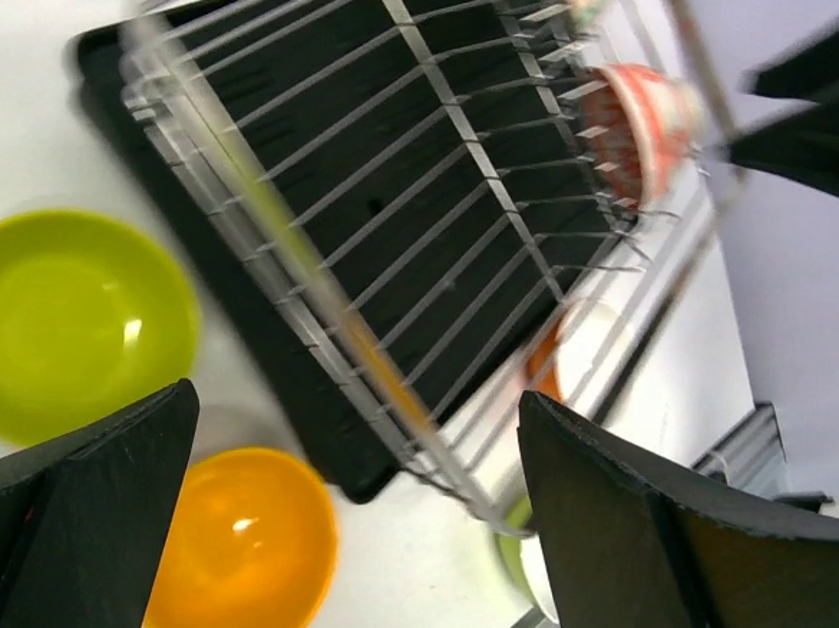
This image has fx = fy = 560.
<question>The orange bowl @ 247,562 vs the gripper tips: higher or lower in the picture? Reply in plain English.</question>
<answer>The orange bowl @ 247,562 is lower in the picture.</answer>
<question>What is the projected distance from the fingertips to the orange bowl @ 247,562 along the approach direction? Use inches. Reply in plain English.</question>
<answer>The fingertips would draw even with the orange bowl @ 247,562 after a forward move of 0.9 inches.</answer>
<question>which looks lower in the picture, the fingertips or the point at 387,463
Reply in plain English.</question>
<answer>In the picture, the point at 387,463 appears lower than the fingertips.</answer>
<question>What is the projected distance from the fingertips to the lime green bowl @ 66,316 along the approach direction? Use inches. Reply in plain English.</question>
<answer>The fingertips would draw even with the lime green bowl @ 66,316 after a forward move of 4.3 inches.</answer>
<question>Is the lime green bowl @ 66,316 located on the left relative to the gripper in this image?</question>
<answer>yes</answer>
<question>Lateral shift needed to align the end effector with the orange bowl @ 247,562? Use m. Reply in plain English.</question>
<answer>Measured sideways from the fingers, the position of the orange bowl @ 247,562 is 0.071 meters left.</answer>
